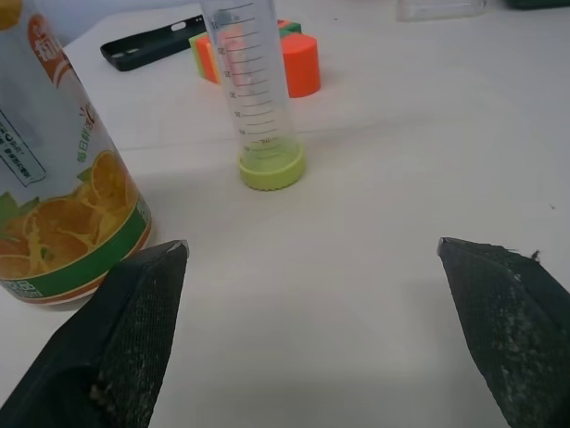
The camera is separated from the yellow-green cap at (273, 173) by 19.1 cm.
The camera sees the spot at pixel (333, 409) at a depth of 10.5 cm.
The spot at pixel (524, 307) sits 6.6 cm from the camera.
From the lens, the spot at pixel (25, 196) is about 11.8 cm away.
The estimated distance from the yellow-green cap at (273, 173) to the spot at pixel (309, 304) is 8.0 cm.
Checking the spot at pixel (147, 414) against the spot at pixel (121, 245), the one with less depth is the spot at pixel (147, 414).
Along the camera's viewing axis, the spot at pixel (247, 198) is 19.5 cm out.
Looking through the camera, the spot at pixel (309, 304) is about 13.4 cm away.
